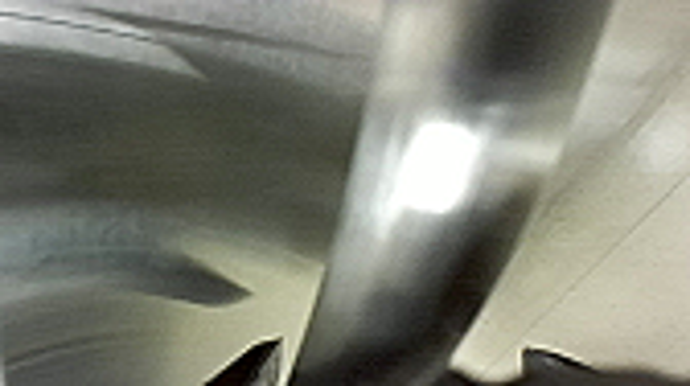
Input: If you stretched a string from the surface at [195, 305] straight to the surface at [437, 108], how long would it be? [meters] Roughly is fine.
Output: 0.13
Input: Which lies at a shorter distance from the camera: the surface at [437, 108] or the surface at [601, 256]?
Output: surface at [437, 108]
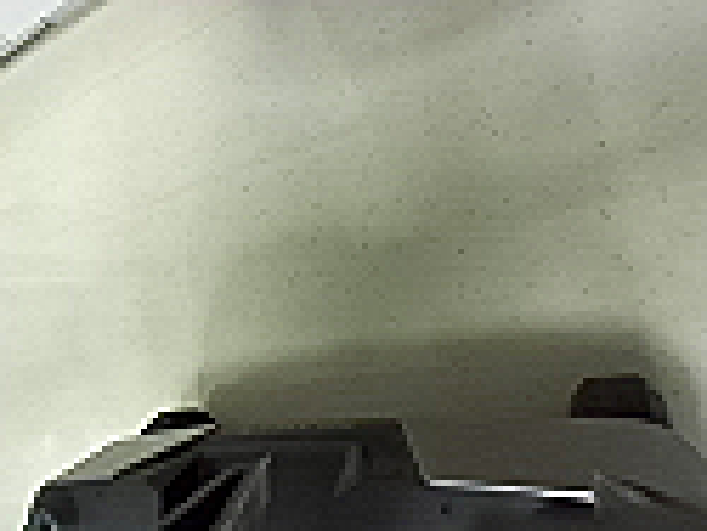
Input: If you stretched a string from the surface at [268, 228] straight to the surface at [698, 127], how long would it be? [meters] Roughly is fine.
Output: 0.52
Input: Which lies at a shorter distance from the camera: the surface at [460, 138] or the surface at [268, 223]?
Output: surface at [460, 138]
